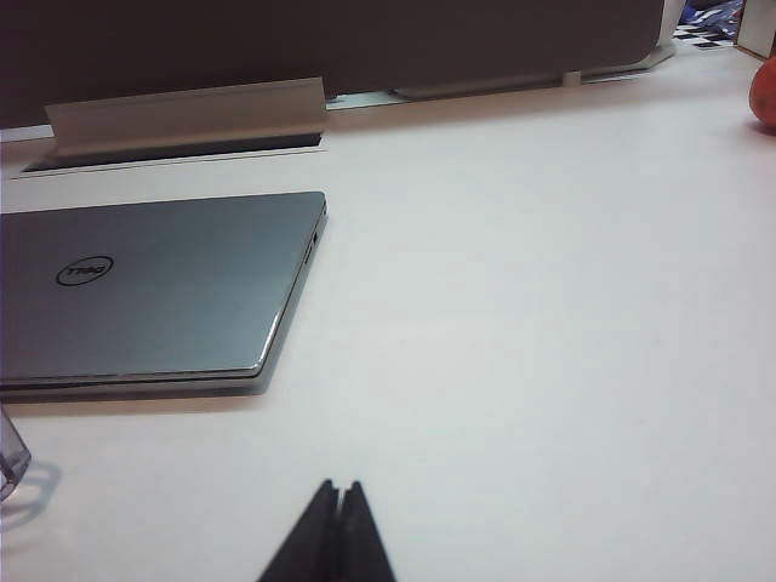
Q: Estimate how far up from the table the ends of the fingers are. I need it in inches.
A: 5
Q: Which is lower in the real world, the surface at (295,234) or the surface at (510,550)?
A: surface at (510,550)
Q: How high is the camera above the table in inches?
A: 9
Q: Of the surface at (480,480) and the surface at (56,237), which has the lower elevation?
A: surface at (480,480)
